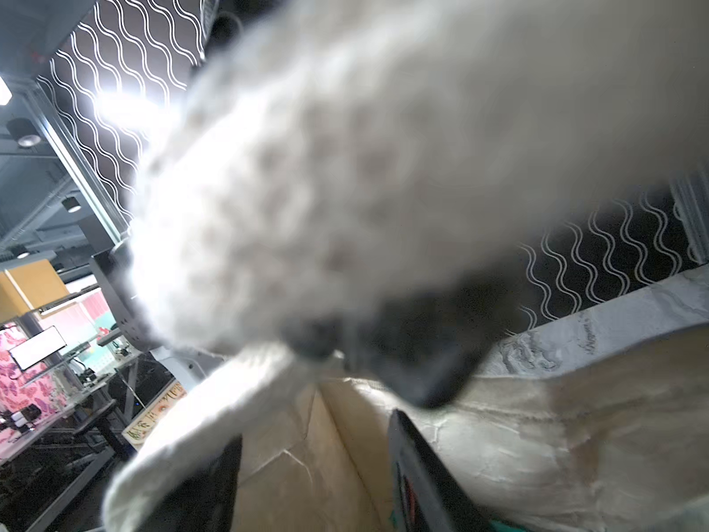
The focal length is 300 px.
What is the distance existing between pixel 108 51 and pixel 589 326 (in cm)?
101.2

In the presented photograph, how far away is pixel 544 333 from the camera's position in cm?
58.0

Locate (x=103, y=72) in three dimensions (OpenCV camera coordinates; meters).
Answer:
(-0.525, -0.379, 0.545)

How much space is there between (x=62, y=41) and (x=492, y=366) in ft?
3.404

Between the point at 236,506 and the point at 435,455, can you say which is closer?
the point at 435,455

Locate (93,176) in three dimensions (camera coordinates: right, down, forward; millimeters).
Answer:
(-605, -195, 607)

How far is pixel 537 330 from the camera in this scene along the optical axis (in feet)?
1.935

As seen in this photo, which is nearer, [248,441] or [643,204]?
[248,441]

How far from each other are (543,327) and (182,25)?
85.0cm

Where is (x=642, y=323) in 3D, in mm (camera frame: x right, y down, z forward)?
(421, 79, 507)

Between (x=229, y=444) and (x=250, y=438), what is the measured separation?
90 millimetres

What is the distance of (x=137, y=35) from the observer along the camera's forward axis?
52.3 cm

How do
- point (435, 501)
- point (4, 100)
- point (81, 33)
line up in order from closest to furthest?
point (435, 501), point (4, 100), point (81, 33)

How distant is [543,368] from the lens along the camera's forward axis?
51.7 centimetres

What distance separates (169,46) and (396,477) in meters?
0.735

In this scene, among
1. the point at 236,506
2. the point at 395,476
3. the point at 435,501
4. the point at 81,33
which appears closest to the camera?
the point at 435,501

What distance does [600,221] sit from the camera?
60.5 centimetres

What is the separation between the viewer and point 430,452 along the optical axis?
79 mm

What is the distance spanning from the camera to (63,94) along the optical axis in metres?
0.561

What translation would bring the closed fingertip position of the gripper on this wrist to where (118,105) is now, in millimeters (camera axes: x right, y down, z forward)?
(-488, -368, 468)

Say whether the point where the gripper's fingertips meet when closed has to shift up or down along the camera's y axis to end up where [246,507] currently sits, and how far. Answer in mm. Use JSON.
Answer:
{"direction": "down", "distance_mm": 62}

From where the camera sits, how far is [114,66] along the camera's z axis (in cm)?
54.0

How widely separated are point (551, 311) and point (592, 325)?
4.40 inches

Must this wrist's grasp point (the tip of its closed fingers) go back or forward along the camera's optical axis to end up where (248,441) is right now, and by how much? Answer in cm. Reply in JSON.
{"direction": "forward", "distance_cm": 5.6}

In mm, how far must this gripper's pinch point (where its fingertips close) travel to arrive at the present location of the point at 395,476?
32

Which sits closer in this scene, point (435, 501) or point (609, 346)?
point (435, 501)

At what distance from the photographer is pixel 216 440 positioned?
0.211 feet
